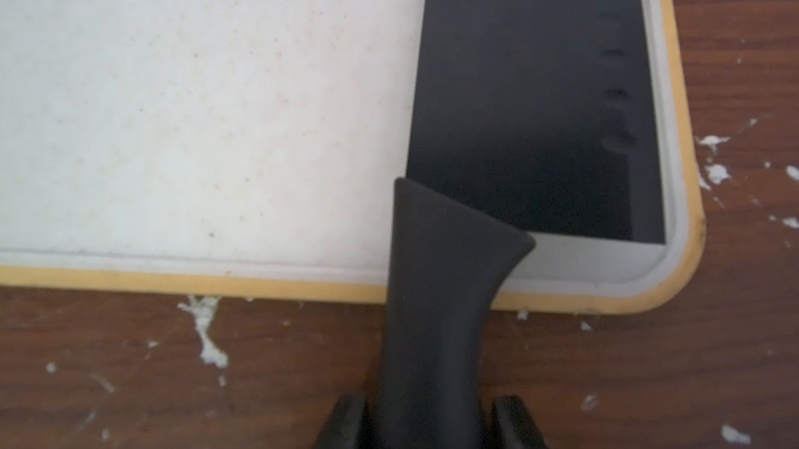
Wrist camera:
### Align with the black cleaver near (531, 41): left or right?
right

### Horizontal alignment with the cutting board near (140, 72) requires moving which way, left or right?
left

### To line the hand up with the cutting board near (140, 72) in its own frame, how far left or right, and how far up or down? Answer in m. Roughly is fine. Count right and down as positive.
(-0.08, -0.06)

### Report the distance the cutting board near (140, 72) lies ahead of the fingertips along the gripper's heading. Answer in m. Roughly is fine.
0.06

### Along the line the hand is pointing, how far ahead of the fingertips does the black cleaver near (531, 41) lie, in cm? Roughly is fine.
6

